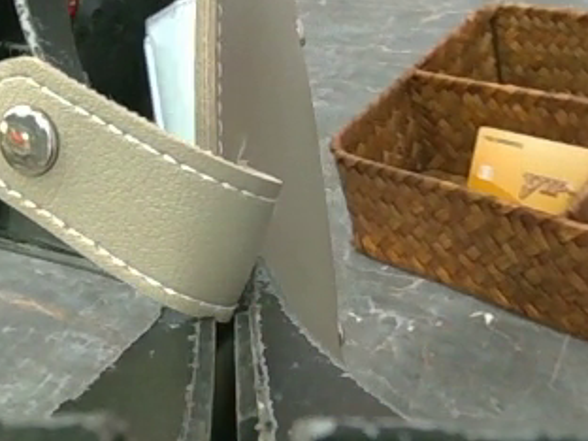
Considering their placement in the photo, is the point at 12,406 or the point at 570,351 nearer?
the point at 570,351

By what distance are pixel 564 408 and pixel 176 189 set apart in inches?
13.54

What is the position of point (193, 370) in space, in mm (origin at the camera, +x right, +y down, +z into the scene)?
(-12, 17, 93)

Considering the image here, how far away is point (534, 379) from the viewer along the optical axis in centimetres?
41.9

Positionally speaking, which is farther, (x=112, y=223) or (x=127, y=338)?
(x=127, y=338)

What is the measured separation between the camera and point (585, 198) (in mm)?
396

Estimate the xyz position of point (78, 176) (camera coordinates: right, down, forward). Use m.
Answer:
(-0.029, -0.006, 0.108)

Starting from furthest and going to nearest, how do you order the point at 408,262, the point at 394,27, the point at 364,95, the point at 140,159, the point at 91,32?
the point at 394,27 → the point at 364,95 → the point at 408,262 → the point at 91,32 → the point at 140,159

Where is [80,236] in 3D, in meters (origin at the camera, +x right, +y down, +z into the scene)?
(-0.029, 0.002, 0.109)

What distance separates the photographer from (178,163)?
104 millimetres

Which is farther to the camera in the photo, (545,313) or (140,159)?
(545,313)

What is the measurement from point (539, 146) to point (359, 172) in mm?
110

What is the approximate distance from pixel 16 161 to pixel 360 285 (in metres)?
0.401

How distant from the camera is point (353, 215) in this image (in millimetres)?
501

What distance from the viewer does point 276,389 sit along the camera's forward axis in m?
0.087

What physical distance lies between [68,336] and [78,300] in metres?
0.035

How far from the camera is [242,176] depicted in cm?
10.6

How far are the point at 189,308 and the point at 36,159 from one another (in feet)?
0.095

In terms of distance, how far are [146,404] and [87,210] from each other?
35 mm

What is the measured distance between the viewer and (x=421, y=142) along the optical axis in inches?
21.84

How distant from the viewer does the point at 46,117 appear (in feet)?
0.353

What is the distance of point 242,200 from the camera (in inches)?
4.19

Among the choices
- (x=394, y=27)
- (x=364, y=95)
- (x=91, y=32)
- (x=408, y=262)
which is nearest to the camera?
(x=91, y=32)
